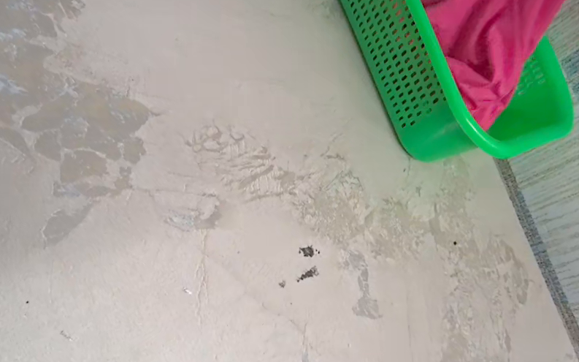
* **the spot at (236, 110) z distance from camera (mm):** 412
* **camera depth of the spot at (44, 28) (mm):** 346
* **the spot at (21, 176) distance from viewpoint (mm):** 298
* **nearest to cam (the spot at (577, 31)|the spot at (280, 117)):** spot at (280, 117)
